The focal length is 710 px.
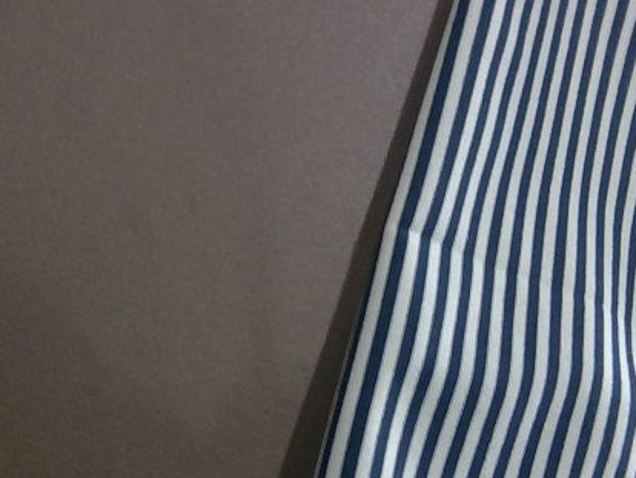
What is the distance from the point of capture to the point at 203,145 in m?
0.163

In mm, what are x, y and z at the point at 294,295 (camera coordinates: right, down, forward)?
(-6, 13, 164)

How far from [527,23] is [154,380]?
0.137 metres

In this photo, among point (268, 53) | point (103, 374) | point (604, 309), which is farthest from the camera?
point (604, 309)

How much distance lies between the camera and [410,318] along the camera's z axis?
0.171 meters

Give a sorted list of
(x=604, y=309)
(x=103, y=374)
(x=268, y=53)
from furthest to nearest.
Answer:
1. (x=604, y=309)
2. (x=268, y=53)
3. (x=103, y=374)

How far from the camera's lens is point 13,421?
13.9cm

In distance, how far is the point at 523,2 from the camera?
0.658 feet

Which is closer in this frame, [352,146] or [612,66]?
[352,146]

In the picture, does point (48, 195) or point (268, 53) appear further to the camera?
point (268, 53)

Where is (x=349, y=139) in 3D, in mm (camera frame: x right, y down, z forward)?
(8, -24, 176)

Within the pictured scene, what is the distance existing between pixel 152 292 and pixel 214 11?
67 millimetres

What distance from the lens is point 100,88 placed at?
0.516 feet

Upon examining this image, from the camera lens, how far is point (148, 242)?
0.509 feet

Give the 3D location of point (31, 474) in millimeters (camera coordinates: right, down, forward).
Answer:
(-58, 47, 139)

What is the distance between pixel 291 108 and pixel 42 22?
0.188ft

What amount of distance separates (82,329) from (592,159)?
5.65 inches

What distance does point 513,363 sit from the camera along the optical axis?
178mm

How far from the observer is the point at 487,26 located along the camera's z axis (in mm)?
195

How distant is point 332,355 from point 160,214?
0.166 feet

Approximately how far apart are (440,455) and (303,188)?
72mm

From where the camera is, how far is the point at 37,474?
0.457 feet
